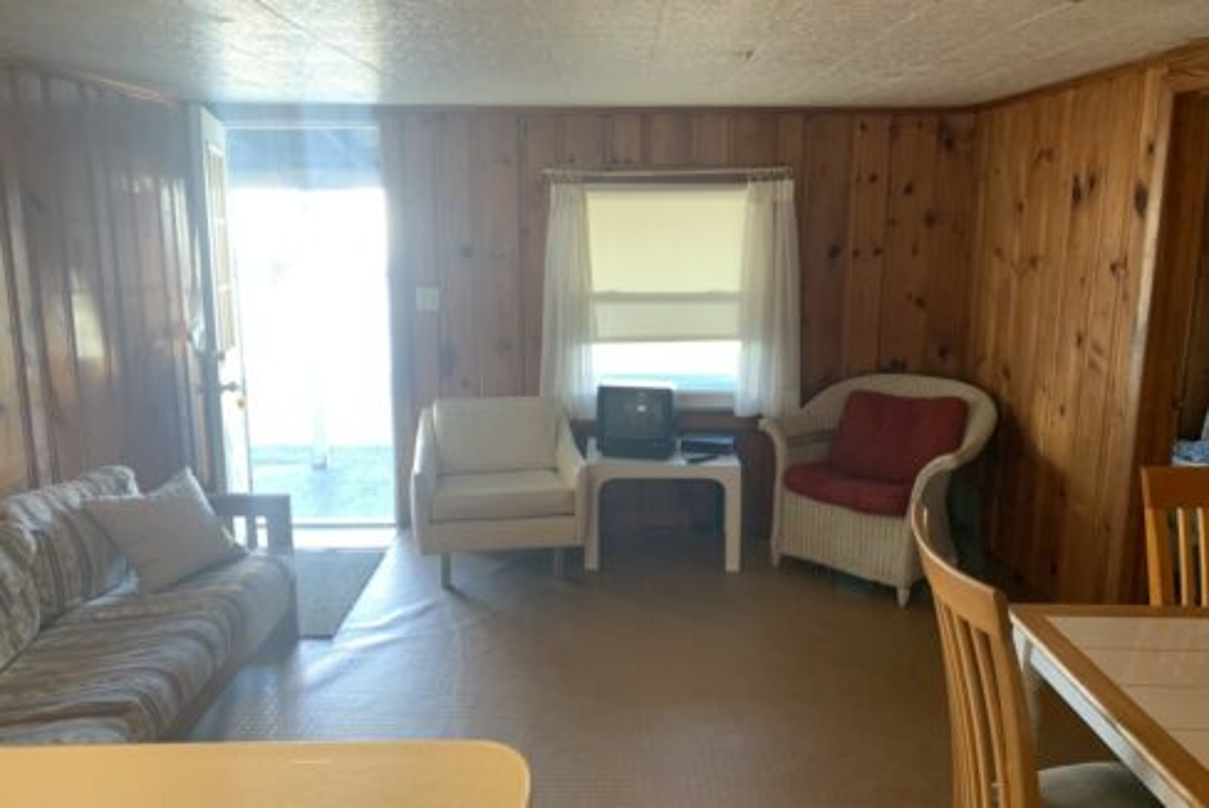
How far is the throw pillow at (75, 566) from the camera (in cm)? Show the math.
Edge pixels: (42, 614), (127, 568)
True size ≈ 30.4 cm
Apparent size = sqrt((127 - 42)^2 + (614 - 568)^2) = 97 px
Focal length ≈ 870 px
Depth = focal length * true size / apparent size = 870 * 30.4 / 97 = 272.7 cm
